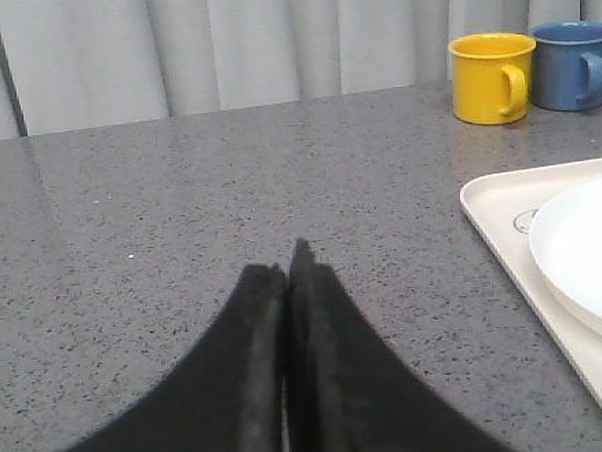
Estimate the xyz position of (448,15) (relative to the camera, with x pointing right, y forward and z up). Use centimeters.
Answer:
(16.3, 73.0, 23.1)

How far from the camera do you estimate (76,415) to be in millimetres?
356

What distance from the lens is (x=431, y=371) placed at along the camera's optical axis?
358 mm

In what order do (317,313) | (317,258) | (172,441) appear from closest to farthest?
(172,441) < (317,313) < (317,258)

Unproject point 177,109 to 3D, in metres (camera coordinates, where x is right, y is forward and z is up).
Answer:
(-0.139, 0.746, 0.130)

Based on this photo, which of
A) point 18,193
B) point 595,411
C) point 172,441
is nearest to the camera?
point 172,441

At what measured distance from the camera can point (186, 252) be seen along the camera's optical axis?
18.98 inches

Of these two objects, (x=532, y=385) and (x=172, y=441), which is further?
(x=532, y=385)

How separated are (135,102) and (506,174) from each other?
1.323 feet

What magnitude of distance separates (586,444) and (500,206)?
0.213 metres

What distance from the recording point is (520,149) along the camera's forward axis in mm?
578

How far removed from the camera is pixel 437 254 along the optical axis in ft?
1.476

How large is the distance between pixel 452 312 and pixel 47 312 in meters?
0.251

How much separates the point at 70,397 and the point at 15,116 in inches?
18.06

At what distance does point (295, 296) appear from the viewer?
0.114 meters

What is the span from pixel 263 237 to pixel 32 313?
6.30 inches

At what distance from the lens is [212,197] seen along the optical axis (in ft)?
1.815

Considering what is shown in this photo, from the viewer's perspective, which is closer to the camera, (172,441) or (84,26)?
(172,441)

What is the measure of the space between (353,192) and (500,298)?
0.554 ft

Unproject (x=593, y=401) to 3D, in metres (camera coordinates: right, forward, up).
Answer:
(0.137, 0.331, -0.082)

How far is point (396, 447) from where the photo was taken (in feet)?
0.226

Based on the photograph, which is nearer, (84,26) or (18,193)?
(18,193)

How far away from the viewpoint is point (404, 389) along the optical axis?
81 mm
